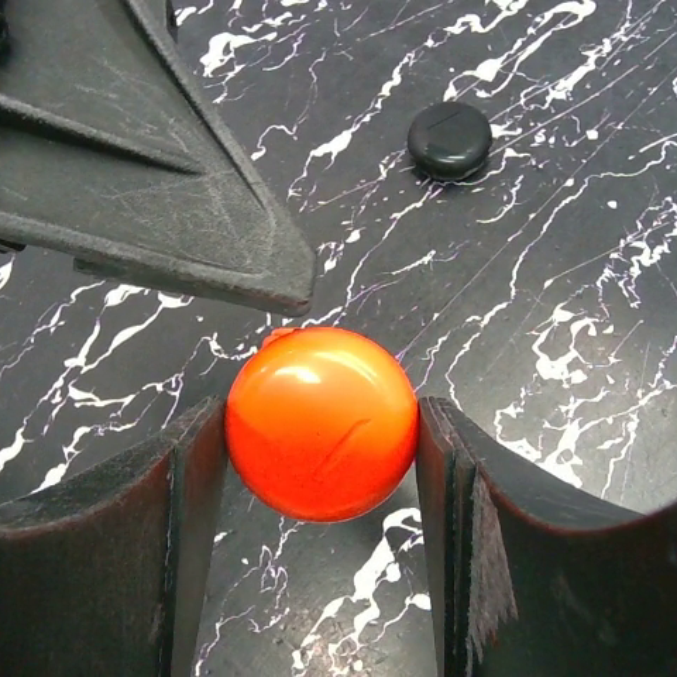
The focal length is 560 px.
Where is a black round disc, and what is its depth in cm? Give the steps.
Position in the image: (449, 137)
Edges: (408, 141), (491, 141)
Size in the image = 491 - 408 = 83 px
Physical size ≈ 4.7 cm
Depth = focal length * physical size / size in the image = 560 * 4.7 / 83 = 31.7 cm
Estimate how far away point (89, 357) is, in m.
0.327
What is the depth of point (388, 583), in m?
0.262
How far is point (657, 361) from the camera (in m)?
0.277
